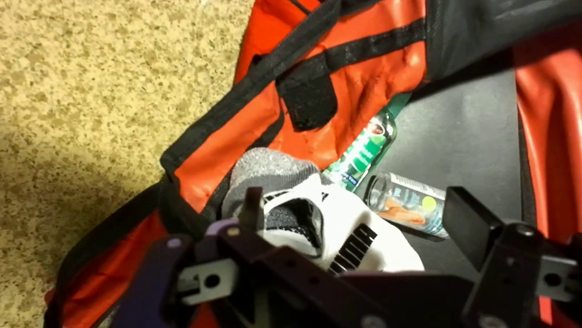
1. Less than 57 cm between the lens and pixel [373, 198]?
Yes
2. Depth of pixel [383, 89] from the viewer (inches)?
8.1 in
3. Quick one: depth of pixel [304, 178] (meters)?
0.207 m
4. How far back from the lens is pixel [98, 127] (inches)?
10.2 in
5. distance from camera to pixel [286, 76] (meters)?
0.222 m
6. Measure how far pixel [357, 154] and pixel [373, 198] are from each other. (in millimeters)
41 mm
